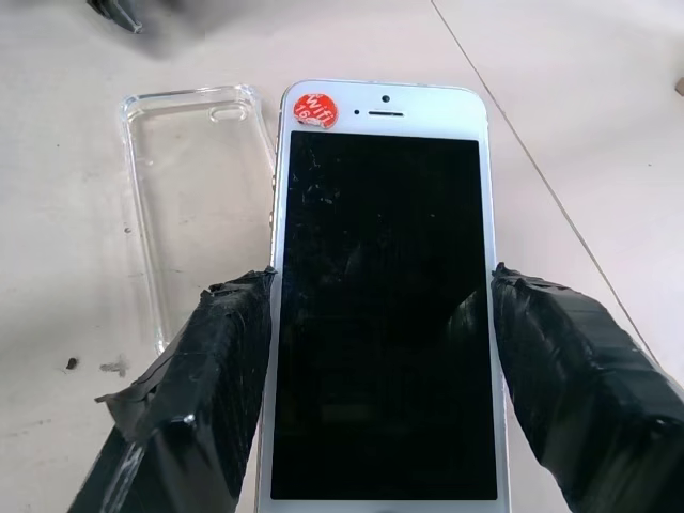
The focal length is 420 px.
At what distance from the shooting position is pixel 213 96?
0.181 metres

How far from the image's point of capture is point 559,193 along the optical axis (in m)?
0.194

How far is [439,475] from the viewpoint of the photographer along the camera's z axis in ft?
0.292

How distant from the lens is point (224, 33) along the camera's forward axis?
198 millimetres

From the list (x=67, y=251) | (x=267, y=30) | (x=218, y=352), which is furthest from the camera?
(x=267, y=30)

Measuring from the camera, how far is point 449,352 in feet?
0.316

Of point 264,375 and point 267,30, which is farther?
point 267,30

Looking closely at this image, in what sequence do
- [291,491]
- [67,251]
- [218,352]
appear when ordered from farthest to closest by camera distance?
[67,251] → [291,491] → [218,352]

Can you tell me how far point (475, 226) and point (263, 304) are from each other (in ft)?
0.190

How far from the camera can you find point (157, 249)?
15.1 cm

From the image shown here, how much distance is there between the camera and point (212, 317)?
0.071 metres

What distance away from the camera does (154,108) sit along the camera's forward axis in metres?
0.175

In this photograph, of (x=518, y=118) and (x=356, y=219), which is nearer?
(x=356, y=219)

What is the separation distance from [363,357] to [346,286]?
0.056 ft

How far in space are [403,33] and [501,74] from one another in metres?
0.056

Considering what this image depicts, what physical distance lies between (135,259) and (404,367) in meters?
0.105

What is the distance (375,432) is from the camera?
90 mm

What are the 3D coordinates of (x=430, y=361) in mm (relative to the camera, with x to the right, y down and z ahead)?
(21, 24, 96)

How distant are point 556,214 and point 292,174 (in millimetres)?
133

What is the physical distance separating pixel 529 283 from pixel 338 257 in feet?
0.143

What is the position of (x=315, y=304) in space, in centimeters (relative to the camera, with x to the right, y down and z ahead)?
(-0.5, 1.2, 10.0)

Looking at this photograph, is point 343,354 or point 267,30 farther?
point 267,30

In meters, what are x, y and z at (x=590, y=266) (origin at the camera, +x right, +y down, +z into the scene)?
(0.108, 0.005, 0.179)
